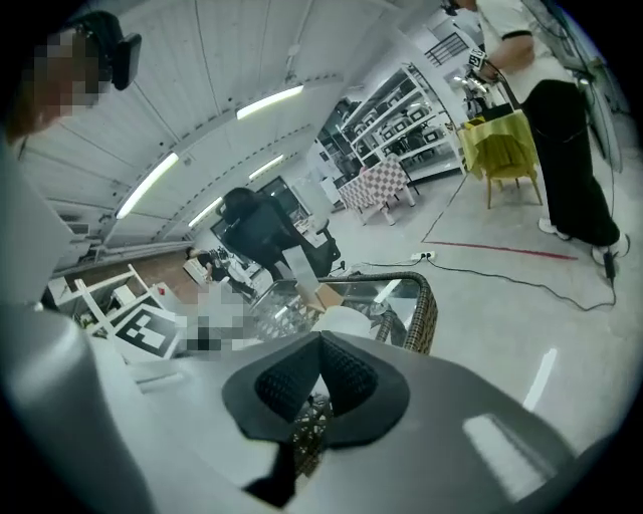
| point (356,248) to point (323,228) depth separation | 0.98 m |
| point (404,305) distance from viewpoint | 0.21 m |
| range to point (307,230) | 5.31 m |
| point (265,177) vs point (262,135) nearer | point (262,135) |
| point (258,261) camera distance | 0.99 m |
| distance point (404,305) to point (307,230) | 5.23 m |
